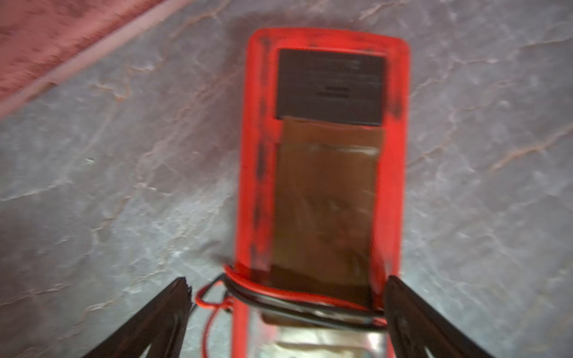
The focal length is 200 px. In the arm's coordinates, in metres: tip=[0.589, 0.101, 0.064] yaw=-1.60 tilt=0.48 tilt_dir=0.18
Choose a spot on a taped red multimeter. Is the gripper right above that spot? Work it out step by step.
Taped red multimeter: pixel (297, 60)
Going straight down, the gripper lands at: (284, 290)
Gap right in the picture ≈ 0.005 m
Gap up in the picture ≈ 0.101 m
Picture right, in the arm's axes = (cos(yaw), sin(yaw)) = (cos(-1.60), sin(-1.60)) = (-0.029, -1.000)
Picture up, in the arm's axes = (-sin(yaw), cos(yaw)) = (1.000, -0.029)
Move = gap right · picture right + gap up · picture up = 0.005 · (-0.029, -1.000) + 0.101 · (1.000, -0.029) = (0.101, -0.008) m
New position = tip + move = (0.589, 0.101) + (0.101, -0.008) = (0.690, 0.093) m
Length of the move = √(0.101² + (-0.008)²) = 0.101 m
Lined up (within 0.02 m)? 0.101 ≥ 0.02, so no
